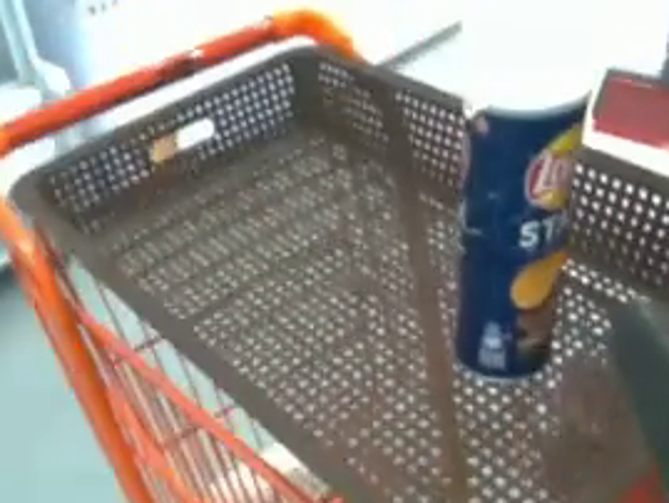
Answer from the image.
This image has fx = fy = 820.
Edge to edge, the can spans 6cm.
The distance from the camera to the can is 46cm.
